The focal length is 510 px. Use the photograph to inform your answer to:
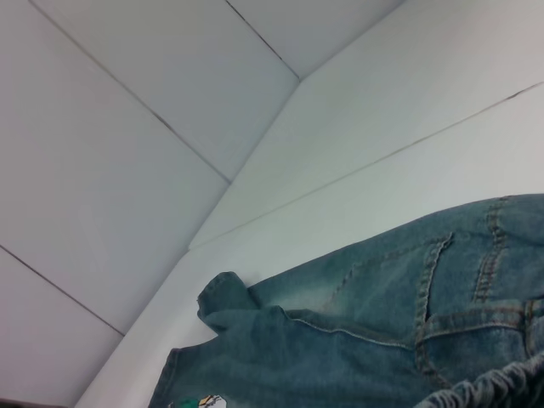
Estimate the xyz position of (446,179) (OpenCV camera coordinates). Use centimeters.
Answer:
(15.3, -2.3, 46.6)

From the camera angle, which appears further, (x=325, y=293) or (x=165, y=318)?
(x=165, y=318)

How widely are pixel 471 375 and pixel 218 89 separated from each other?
0.976m

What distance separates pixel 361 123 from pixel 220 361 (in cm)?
40.3

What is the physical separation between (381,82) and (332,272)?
433mm

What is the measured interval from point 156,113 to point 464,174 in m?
0.747

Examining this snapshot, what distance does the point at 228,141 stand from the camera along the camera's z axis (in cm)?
114.5

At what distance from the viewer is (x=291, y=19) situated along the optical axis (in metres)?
1.186

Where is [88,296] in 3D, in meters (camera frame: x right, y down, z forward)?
(-0.333, 0.161, 0.918)

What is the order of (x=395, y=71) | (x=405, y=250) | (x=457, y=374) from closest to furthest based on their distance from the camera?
(x=457, y=374) < (x=405, y=250) < (x=395, y=71)

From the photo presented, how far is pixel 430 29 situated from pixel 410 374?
661 millimetres

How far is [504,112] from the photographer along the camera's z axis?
472mm

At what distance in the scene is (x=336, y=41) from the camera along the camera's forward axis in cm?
118.4

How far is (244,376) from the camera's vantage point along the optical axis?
460 millimetres

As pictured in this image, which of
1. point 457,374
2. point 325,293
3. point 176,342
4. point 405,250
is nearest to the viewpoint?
point 457,374

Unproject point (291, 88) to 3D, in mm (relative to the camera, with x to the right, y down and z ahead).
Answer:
(35, -291, 1284)

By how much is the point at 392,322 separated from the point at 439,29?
1.919 feet

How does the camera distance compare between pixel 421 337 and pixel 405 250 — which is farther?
pixel 405 250

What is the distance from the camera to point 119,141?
99.8 centimetres

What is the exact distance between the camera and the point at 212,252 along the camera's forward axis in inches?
34.27

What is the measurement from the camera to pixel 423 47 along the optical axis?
78.4 cm

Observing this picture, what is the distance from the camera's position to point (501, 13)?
642mm

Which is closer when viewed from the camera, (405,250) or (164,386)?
(405,250)
